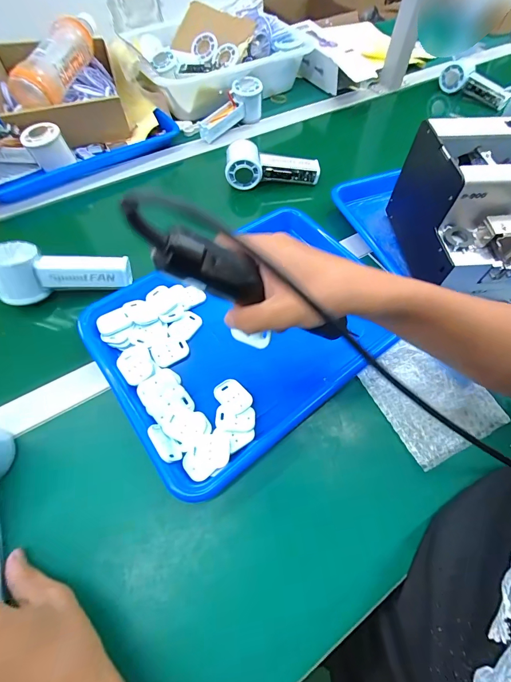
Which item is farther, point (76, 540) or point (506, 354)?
point (76, 540)

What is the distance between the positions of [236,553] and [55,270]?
1.190 ft

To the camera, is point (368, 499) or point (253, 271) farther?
point (368, 499)

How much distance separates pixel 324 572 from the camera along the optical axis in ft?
0.974

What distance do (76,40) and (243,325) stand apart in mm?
627

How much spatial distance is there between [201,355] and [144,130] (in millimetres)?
458

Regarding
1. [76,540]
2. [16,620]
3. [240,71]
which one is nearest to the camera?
[16,620]

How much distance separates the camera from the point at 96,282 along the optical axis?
404 mm

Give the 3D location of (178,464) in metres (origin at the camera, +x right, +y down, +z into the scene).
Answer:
(-0.070, 0.112, 0.307)

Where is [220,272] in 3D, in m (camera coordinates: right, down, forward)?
(-0.025, -0.050, 0.230)

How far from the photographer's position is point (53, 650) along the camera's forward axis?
222 millimetres

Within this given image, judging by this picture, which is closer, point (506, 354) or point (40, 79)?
point (506, 354)

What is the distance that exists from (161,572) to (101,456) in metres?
0.123

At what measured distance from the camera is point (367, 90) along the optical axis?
2.238ft

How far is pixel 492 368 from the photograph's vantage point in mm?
278

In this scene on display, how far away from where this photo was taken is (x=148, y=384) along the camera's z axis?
34.1 cm

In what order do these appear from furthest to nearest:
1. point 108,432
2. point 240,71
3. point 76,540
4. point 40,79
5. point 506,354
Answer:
1. point 240,71
2. point 40,79
3. point 108,432
4. point 76,540
5. point 506,354

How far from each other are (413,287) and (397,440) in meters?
0.168

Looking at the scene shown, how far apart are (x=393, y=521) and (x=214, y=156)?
0.645 metres

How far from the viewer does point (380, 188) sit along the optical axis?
0.505m

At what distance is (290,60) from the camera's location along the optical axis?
61.3 centimetres

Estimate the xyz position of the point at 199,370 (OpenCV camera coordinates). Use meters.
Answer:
(-0.061, 0.032, 0.364)

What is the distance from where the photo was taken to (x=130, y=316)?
1.229 ft
